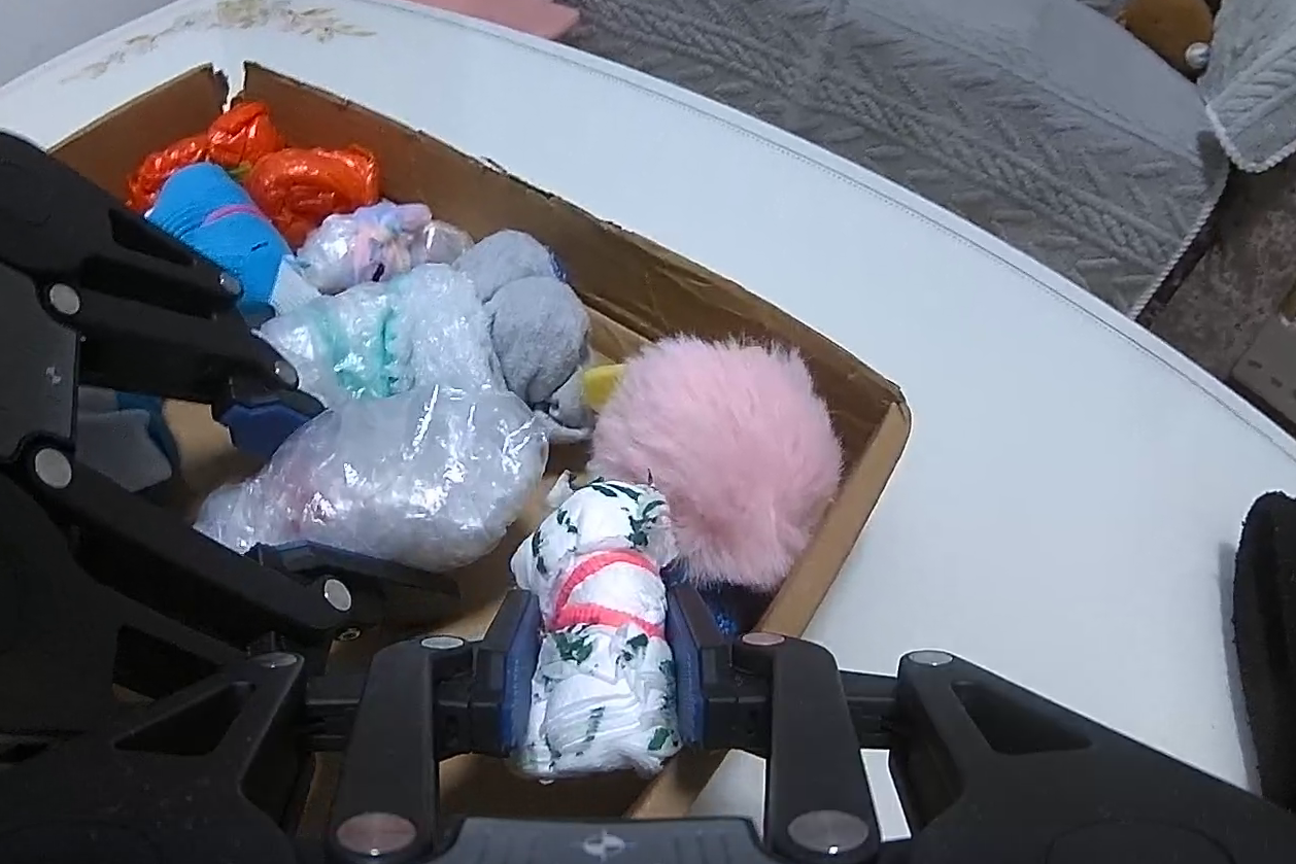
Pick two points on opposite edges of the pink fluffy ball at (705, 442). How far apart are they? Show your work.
True size ≈ 5.8 cm
Edges: (615, 391), (826, 510)
Apparent size = √((826 - 615)² + (510 - 391)²) = 242 px
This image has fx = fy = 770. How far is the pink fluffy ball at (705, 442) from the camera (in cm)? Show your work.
Depth = focal length × true size / apparent size = 770 × 5.8 / 242 = 18.5 cm
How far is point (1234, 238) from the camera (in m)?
0.739
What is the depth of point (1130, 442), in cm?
26.4
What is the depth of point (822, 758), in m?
0.069
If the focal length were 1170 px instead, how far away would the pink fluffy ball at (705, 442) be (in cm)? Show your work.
Depth = focal length × true size / apparent size = 1170 × 5.8 / 242 = 28.0 cm
